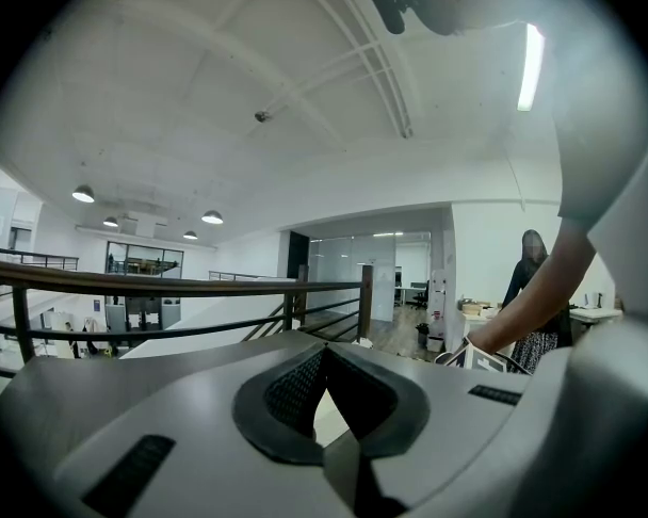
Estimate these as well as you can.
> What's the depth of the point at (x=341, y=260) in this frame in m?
5.13
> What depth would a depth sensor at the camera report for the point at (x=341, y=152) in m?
2.93
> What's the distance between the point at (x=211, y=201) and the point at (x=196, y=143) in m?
2.83
